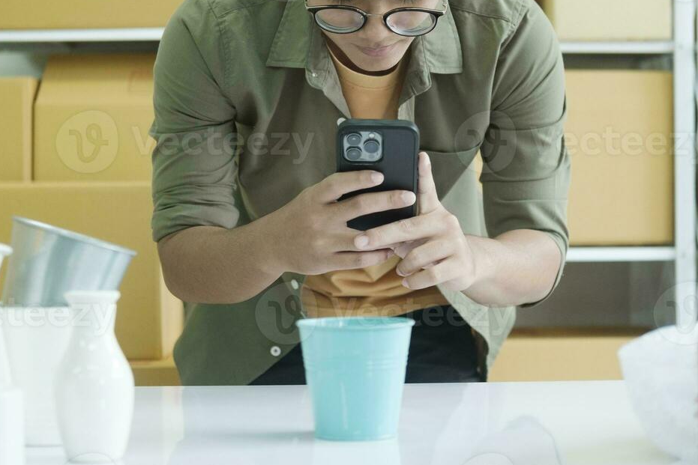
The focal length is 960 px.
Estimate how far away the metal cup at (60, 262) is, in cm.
75.0
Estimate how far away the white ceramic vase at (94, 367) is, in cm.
69.7
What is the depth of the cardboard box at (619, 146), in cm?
205.3
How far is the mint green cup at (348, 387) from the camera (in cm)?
76.8
